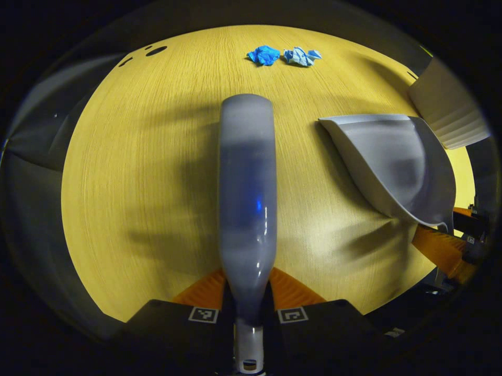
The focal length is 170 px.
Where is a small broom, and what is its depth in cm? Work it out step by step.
Location: (247, 188)
Opposite edges: (219, 234), (276, 234)
Size in pixels = 276 - 219 = 57 px
Actual size ≈ 3.9 cm
Depth = focal length * actual size / size in pixels = 170 * 3.9 / 57 = 11.6 cm
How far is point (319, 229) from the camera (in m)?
0.151
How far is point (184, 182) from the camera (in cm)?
15.3
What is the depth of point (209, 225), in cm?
14.8
